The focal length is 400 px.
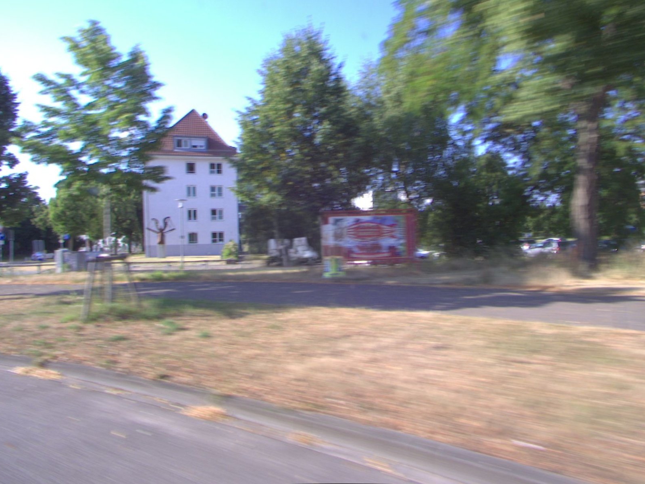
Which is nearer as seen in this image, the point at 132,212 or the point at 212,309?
the point at 212,309

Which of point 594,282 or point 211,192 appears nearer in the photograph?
point 594,282

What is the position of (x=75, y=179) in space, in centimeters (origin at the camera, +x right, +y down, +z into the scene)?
(-473, -115, 783)

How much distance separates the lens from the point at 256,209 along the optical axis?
1573 centimetres

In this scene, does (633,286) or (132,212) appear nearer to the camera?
(633,286)

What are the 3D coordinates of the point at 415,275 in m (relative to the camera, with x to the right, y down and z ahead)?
(3.32, 1.13, 13.85)

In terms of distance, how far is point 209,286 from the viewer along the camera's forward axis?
1339 cm

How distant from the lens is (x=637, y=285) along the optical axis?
9.91 m

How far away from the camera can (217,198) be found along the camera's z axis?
49042 millimetres

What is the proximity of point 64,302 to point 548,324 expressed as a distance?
11360mm

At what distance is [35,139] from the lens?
8409mm

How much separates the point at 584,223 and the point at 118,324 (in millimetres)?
13315

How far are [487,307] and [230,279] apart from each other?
9771 millimetres

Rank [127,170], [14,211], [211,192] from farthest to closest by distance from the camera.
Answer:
[211,192] → [14,211] → [127,170]

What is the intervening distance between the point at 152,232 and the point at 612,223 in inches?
1761

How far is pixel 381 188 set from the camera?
19.1 meters

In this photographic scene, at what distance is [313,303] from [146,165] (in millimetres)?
4473

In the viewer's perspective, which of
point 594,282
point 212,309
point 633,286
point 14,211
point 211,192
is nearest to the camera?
point 212,309

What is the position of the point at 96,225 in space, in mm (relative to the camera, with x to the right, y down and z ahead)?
(-31830, -2263, 57525)

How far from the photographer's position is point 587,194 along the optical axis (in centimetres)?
1221

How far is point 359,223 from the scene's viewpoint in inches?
583

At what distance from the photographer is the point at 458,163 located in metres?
18.9

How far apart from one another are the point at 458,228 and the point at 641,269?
411 inches
